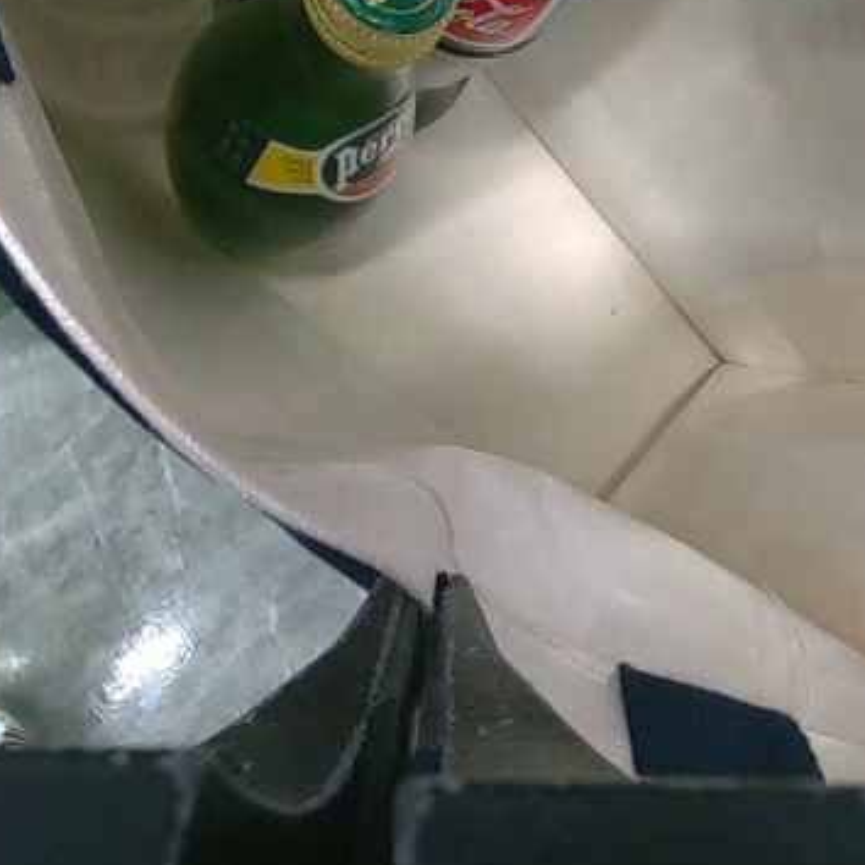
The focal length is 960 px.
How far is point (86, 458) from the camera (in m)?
0.337
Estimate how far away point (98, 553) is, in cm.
34.1
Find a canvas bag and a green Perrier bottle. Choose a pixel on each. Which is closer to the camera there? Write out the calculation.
Canvas bag: pixel (807, 392), depth ≈ 34.9 cm
Green Perrier bottle: pixel (291, 103), depth ≈ 21.8 cm
Depths: 21.8 < 34.9
Closer: green Perrier bottle
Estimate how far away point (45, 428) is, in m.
0.331
